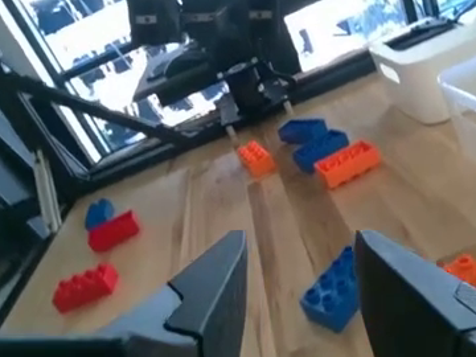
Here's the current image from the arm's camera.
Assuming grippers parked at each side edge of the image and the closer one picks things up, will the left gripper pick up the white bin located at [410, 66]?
no
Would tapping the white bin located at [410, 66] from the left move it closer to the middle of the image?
no
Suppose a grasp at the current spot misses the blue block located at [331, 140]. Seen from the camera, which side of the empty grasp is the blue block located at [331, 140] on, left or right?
right
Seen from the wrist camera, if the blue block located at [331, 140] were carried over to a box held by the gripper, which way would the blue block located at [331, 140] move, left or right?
left
